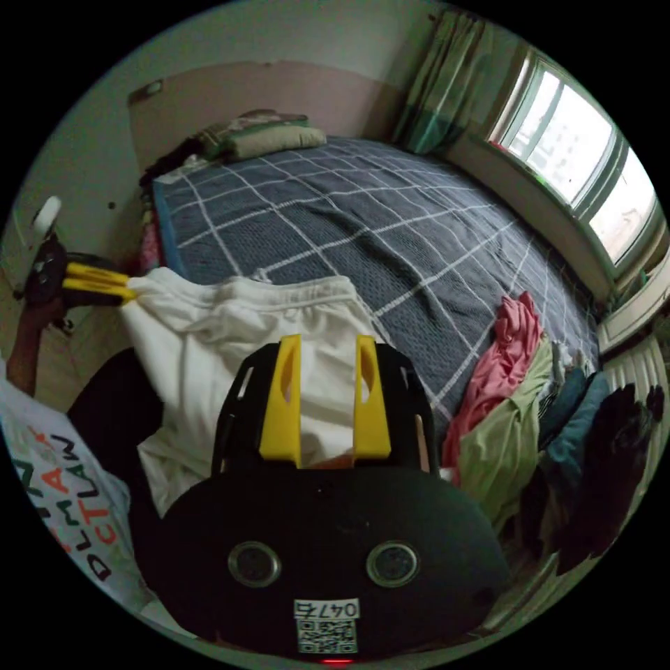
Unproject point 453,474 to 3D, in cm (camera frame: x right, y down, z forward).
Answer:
(15.6, 18.1, 19.9)

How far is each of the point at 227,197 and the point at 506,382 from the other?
74.6 cm

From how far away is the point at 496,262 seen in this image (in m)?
0.519

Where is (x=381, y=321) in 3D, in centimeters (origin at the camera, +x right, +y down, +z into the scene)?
(7.4, -3.0, 32.4)

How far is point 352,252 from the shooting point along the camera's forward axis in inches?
15.04

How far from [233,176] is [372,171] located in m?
0.529

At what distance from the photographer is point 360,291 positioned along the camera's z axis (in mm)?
338

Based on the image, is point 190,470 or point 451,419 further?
point 451,419

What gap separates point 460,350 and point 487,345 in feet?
0.299

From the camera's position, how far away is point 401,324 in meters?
0.332

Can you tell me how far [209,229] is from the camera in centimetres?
33.4

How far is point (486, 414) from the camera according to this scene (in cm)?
21.7

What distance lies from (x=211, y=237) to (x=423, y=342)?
0.468 metres

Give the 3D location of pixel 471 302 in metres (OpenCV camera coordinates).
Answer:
(0.313, -0.086, 0.391)

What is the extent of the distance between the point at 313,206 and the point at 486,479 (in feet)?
2.043

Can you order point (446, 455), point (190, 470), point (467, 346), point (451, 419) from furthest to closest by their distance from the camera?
point (467, 346) → point (451, 419) → point (446, 455) → point (190, 470)

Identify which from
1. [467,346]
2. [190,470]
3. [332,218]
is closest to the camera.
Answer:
[190,470]

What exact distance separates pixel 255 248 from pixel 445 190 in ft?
3.090

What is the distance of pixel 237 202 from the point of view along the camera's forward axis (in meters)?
0.390

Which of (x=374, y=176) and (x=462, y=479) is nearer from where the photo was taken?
(x=462, y=479)

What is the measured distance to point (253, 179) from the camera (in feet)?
1.507

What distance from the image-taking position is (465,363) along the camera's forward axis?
0.327 m
